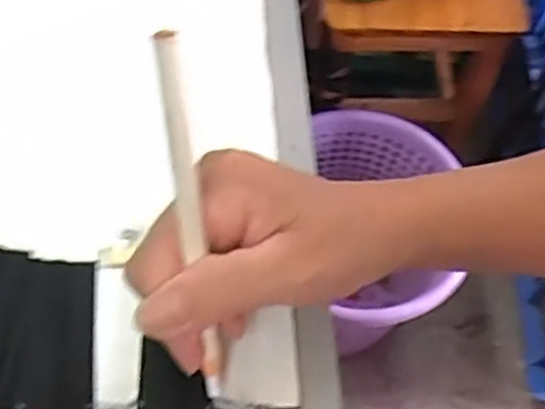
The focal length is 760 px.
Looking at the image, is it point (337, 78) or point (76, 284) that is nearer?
point (76, 284)

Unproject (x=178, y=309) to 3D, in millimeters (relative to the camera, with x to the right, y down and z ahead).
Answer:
(-33, 37, 266)

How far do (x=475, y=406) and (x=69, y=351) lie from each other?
0.85 meters

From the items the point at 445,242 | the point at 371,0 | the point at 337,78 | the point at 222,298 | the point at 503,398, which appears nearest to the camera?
the point at 222,298

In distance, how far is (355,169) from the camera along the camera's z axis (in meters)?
1.02

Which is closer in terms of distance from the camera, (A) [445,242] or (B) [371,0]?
(A) [445,242]

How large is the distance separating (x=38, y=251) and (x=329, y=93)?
64.5 centimetres

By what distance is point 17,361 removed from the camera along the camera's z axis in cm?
31.3

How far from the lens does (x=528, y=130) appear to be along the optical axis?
99.2cm

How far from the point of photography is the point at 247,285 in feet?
0.88

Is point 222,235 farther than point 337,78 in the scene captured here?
No

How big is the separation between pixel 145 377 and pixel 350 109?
2.230 feet

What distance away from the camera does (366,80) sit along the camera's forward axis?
46.35 inches

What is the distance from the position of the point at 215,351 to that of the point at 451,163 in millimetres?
709

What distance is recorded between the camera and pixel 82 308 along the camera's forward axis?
1.090 feet

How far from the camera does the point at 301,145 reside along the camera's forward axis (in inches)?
15.27

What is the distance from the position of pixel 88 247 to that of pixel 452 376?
827 millimetres

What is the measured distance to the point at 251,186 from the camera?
0.925ft

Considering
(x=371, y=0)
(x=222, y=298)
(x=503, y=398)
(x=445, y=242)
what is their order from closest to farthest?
(x=222, y=298), (x=445, y=242), (x=371, y=0), (x=503, y=398)

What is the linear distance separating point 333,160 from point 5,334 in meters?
0.72

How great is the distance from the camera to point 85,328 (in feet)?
1.08

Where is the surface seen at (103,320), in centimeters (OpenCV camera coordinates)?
(-7.4, 5.0, 32.9)

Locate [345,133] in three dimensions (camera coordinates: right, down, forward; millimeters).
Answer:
(93, -91, 971)
